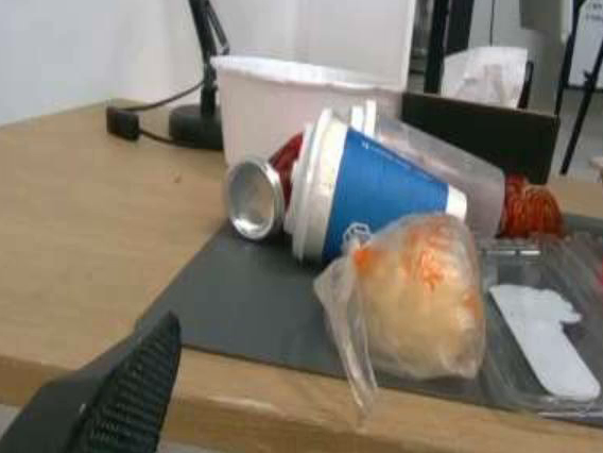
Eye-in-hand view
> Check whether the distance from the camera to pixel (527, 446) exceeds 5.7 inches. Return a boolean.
true
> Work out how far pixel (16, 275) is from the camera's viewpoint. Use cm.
roughly 32.4 centimetres
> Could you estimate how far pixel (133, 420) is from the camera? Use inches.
roughly 3.8 inches
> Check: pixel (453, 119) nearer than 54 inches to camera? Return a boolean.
true
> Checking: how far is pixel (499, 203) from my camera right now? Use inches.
roughly 16.7 inches
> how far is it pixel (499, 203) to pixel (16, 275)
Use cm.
roughly 35.4 centimetres
